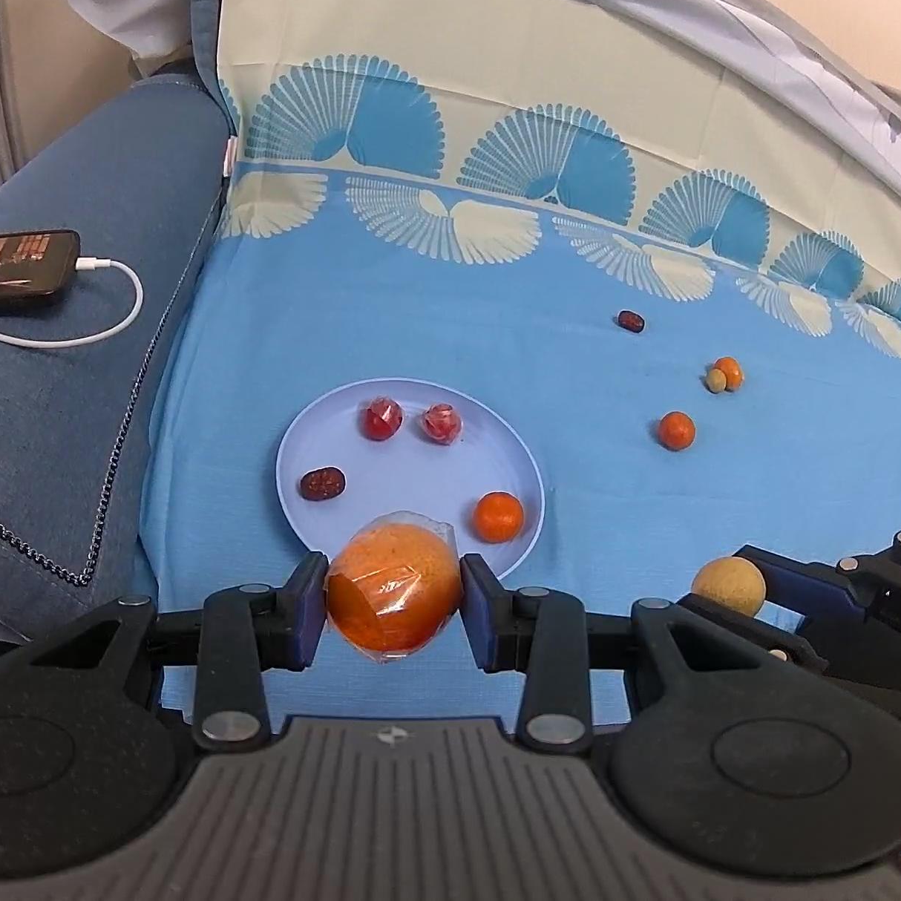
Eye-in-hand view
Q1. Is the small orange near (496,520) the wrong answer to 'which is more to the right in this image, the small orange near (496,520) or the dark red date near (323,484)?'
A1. No.

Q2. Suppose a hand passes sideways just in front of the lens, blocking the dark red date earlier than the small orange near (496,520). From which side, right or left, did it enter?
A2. Left.

